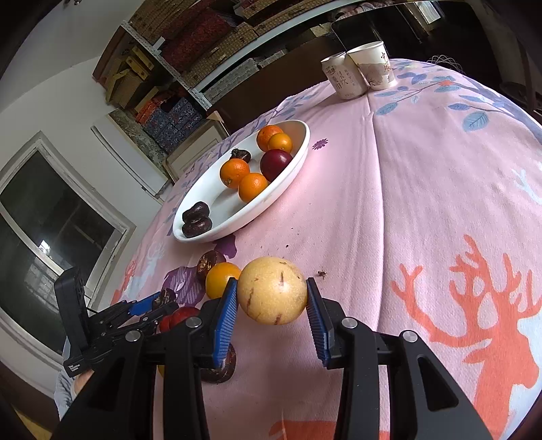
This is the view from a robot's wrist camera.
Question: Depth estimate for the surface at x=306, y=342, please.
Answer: ~4.7 inches

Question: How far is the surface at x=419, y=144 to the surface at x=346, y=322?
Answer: ~7.0 inches

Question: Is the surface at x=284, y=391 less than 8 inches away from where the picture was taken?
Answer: yes

